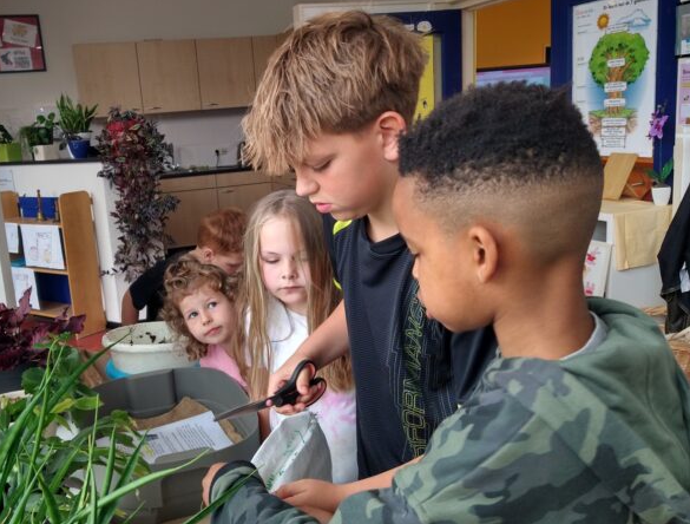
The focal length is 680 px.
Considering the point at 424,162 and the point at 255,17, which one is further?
the point at 255,17

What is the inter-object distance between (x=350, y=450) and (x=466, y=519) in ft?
2.94

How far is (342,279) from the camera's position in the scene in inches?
47.0

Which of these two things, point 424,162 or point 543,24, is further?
point 543,24

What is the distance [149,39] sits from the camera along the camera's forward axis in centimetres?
694

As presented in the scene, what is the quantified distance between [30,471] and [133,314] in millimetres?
2461

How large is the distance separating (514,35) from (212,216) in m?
5.08

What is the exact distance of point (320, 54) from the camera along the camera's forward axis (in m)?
1.01

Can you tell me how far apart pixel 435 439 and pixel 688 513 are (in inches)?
8.1

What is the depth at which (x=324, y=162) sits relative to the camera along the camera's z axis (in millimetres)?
1003

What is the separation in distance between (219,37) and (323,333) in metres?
6.62

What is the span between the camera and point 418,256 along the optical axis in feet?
2.17

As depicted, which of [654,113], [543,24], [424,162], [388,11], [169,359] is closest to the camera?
[424,162]

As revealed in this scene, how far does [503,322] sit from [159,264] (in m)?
2.53

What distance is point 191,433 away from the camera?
112 centimetres

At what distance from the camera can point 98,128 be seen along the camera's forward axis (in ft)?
22.7

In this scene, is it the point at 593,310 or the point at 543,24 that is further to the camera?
the point at 543,24

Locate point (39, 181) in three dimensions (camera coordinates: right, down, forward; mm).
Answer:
(-2104, -556, 4703)

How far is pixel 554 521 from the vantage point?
55 centimetres

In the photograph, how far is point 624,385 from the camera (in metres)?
0.55

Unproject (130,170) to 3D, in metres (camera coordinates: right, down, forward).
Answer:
(-1.33, -0.57, 4.23)

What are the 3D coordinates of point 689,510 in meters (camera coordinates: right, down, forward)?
(0.27, 0.20, 0.54)

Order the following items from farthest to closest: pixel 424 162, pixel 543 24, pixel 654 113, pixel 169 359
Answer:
1. pixel 543 24
2. pixel 654 113
3. pixel 169 359
4. pixel 424 162
